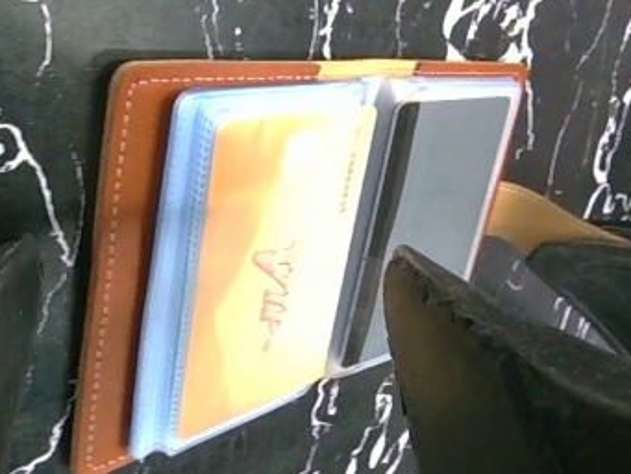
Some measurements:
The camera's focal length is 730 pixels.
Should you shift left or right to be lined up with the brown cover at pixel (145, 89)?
left
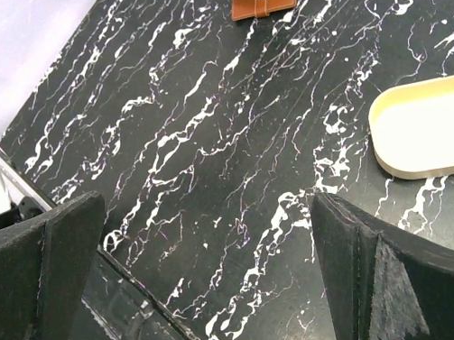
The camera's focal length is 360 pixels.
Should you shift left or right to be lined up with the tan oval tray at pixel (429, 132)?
right
